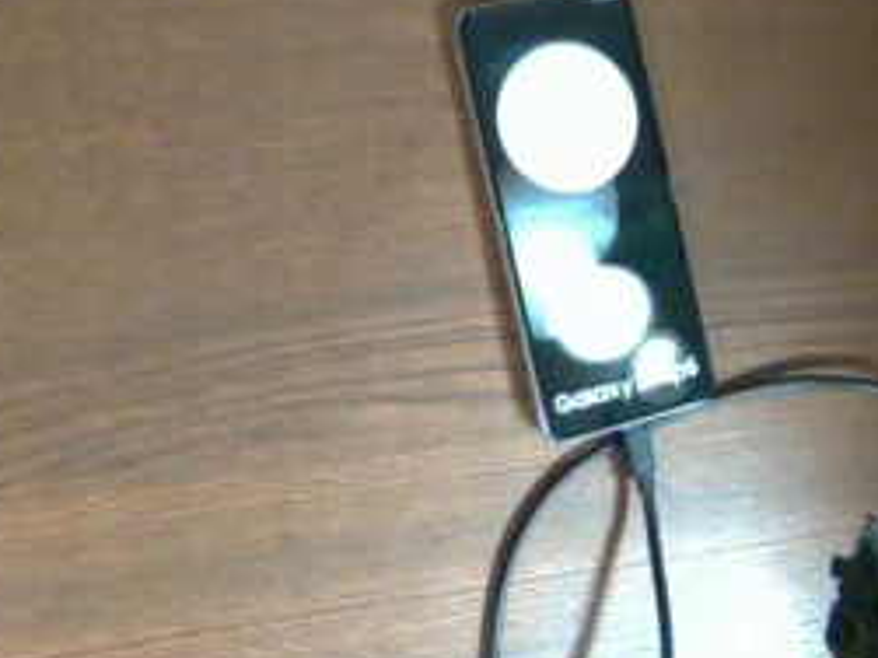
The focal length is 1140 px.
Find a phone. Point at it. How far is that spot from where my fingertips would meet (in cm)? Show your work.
Where the fingertips would meet: pixel (330, 565), depth ~ 9.5 cm
Phone: pixel (543, 43), depth ~ 42.8 cm
Forward = object depth - fingertip depth = 42.8 - 9.5 = 33.3 cm
Right of the fingertips ~ 7.7 cm
Down from the fingertips ~ -7.9 cm
Distance = sqrt(forward**2 + right**2 + down**2) = sqrt(33.3**2 + 7.7**2 + (-7.9)**2) = 35.1 cm
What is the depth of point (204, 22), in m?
0.411
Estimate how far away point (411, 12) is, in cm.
42.7
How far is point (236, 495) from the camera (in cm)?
40.6
